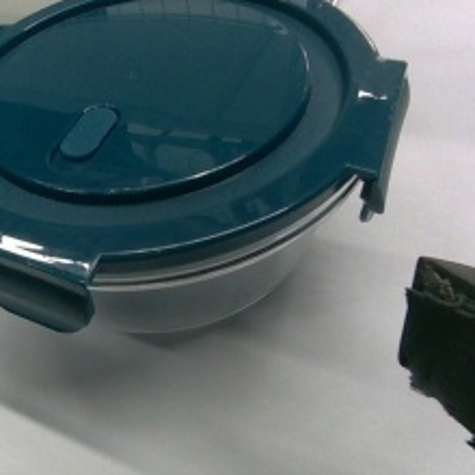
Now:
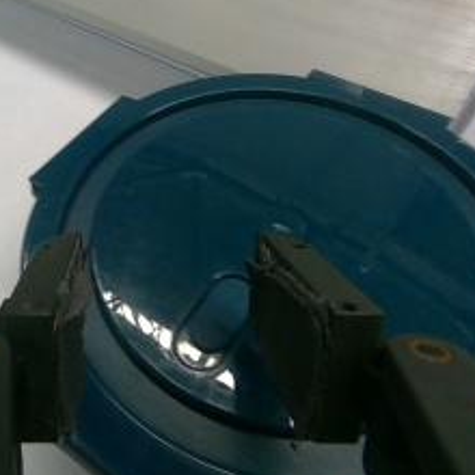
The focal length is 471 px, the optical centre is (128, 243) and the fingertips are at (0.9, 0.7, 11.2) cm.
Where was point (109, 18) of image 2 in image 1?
[5, 11]
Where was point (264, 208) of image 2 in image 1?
[117, 67]
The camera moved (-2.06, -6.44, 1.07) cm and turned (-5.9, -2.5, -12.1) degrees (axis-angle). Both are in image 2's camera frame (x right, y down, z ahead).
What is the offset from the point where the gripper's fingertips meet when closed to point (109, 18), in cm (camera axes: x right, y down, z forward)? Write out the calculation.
In image 1: (5, 11)
Lens distortion: small
With the camera's turn undone = (5, 11) rotated by (5.9, 2.5, 12.1) degrees = (79, -70)
Shift in y = -70 - 18 = -88 px
Pixels from centre = -70 - 243 = -313 px
Depth = (focal length * move down - pixels from centre * move ahead) / shift = (471 * (-6.44) - (-313) * 1.07) / (-88) = (-3033.24 - (-334.91)) / (-88) = -2698.33 / (-88) = 30.7 cm
Right of the camera = (x - centre x) * depth / focal length = (109 - 128) * 30.7 / 471 = -1.2 cm
Down from the camera = (y - centre y) * depth / focal length = (18 - 243) * 30.7 / 471 = -14.7 cm
Offset = (right, down, depth) - fingertips = (-1.2, -14.7, 30.7) - (0.9, 0.7, 11.2) = (-2.1, -15.4, 19.5) cm
Between the fingers? no
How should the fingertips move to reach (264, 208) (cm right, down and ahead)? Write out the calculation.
In image 1: (117, 67)
Lens distortion: small
With the camera's turn undone = (117, 67) rotated by (5.9, 2.5, 12.1) degrees = (182, 13)
Shift in y = 13 - 208 = -195 px
Pixels from centre = 13 - 243 = -230 px
Depth = (focal length * move down - pixels from centre * move ahead) / shift = (471 * (-6.44) - (-230) * 1.07) / (-195) = (-3033.24 - (-246.1)) / (-195) = -2787.14 / (-195) = 14.3 cm
Right of the camera = (x - centre x) * depth / focal length = (264 - 128) * 14.3 / 471 = 4.1 cm
Down from the camera = (y - centre y) * depth / focal length = (208 - 243) * 14.3 / 471 = -1.1 cm
Offset = (right, down, depth) - fingertips = (4.1, -1.1, 14.3) - (0.9, 0.7, 11.2) = (3.2, -1.8, 3.1) cm
Between the fingers? no
